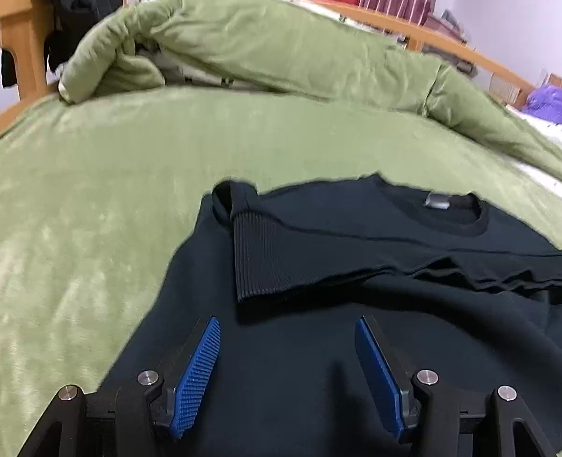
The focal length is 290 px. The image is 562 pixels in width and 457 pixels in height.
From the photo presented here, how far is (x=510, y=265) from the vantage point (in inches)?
8.31

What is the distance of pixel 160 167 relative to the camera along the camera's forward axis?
1.060ft

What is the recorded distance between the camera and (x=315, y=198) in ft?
0.941

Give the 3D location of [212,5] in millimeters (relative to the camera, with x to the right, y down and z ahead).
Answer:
(-160, -521, 510)

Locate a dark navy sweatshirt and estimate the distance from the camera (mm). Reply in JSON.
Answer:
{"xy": [409, 343], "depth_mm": 137}

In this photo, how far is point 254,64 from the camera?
55.2cm

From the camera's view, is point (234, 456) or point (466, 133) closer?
point (234, 456)

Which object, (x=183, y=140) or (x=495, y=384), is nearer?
(x=495, y=384)

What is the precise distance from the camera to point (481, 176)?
44.2cm

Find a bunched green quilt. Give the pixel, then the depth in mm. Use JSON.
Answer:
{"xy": [272, 48], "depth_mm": 558}

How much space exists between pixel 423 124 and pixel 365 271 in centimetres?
56.4

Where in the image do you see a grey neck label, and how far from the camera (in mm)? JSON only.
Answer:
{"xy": [437, 201], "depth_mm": 324}

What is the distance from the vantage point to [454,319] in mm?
143

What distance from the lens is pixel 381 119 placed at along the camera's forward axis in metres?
0.540

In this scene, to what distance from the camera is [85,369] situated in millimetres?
139

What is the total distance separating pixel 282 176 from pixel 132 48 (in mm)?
536

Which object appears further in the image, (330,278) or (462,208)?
(462,208)

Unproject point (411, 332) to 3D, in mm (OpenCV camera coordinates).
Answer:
(73, 58, 143)

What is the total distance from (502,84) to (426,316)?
1.715m

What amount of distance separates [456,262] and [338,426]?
13.7cm

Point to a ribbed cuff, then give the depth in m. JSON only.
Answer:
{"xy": [263, 254], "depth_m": 0.162}
